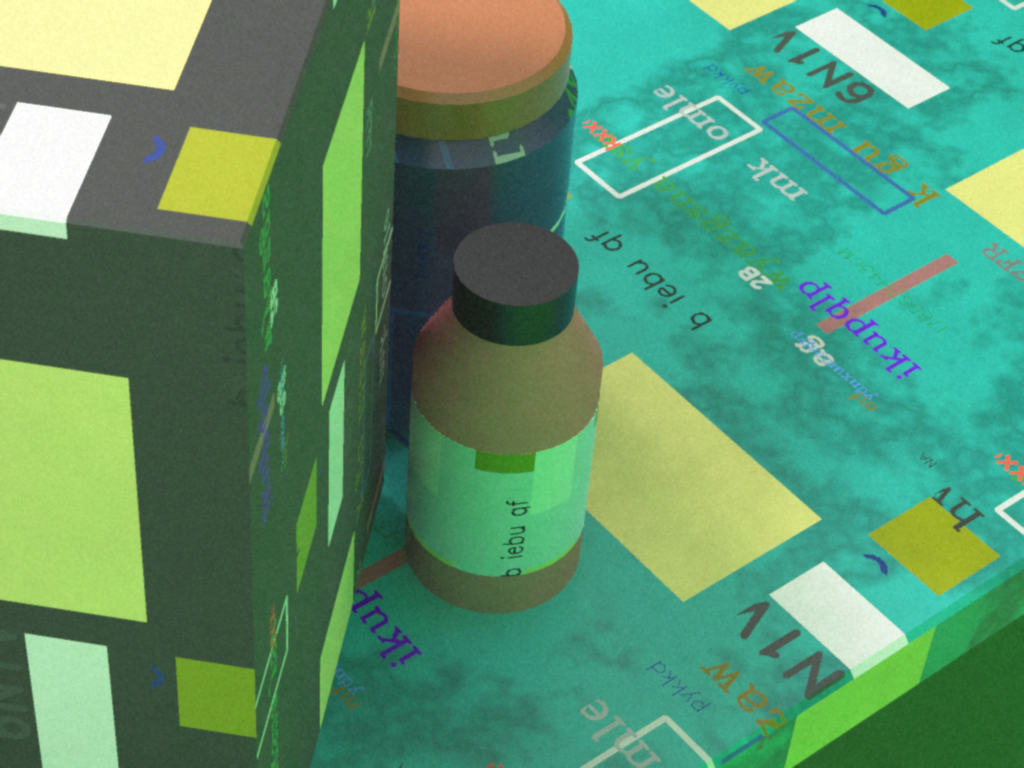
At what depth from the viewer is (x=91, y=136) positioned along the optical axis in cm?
39.3

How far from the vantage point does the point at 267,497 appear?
437 mm

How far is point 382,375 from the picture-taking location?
23.31 inches

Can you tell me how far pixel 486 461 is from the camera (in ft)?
1.85

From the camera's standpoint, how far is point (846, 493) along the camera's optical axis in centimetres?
64.2

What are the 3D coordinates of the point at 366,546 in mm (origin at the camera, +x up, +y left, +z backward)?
(-43, 39, -613)

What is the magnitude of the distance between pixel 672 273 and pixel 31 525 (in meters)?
0.31

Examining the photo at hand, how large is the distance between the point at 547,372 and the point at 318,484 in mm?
75

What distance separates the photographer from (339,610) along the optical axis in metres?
0.57

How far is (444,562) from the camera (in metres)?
0.59

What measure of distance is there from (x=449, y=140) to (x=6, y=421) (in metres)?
0.19

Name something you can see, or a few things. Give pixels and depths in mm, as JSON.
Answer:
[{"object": "bottle", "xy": [502, 425], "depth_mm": 554}]

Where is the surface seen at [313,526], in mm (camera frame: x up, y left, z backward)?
(-31, 44, -506)

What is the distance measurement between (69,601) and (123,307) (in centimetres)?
8.2

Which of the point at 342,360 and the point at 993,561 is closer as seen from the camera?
the point at 342,360

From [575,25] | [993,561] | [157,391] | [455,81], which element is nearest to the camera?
[157,391]

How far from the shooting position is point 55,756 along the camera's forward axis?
0.48m

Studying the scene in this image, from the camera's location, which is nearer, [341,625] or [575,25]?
[341,625]
